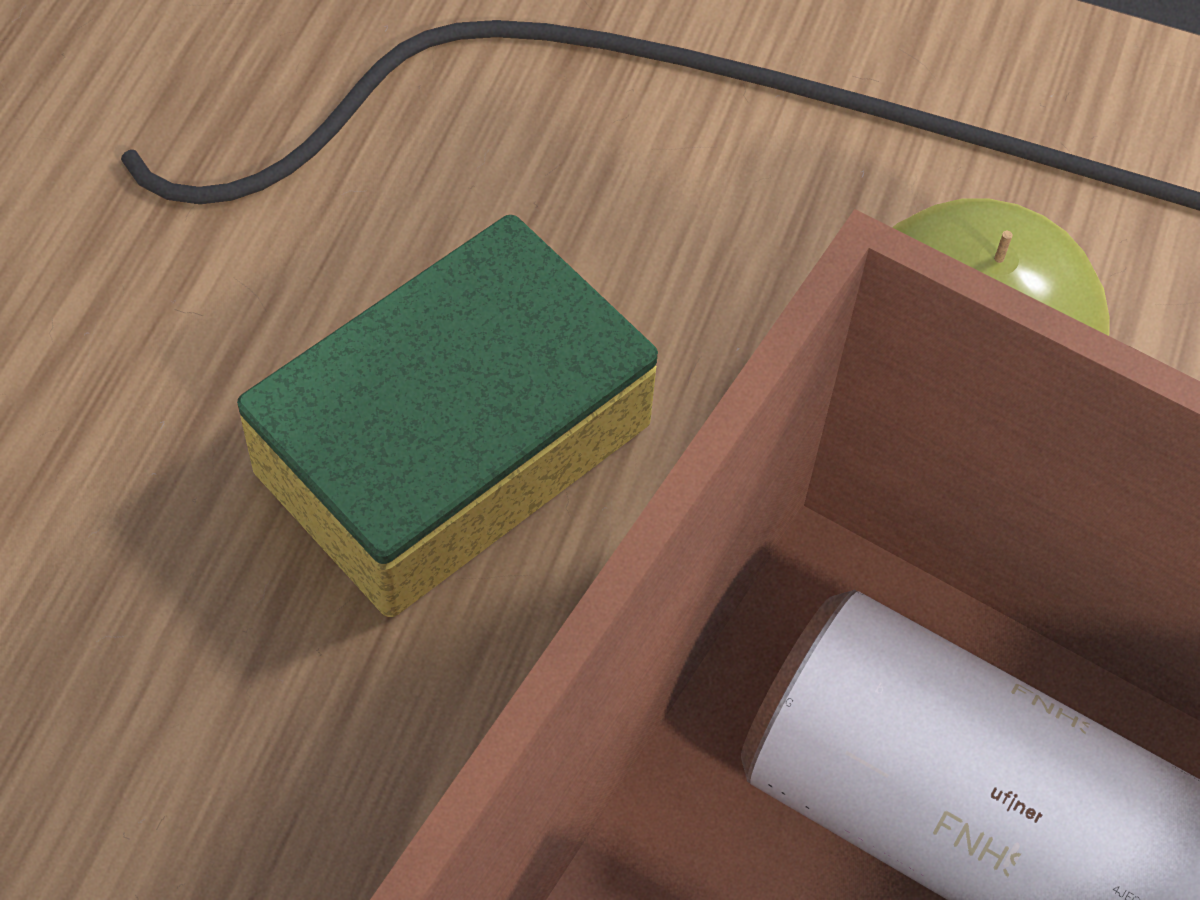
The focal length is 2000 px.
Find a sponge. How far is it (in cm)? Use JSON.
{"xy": [449, 412], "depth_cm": 50.9}
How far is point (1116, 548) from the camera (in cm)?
47.2
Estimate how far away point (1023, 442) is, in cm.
46.0
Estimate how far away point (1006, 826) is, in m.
0.442
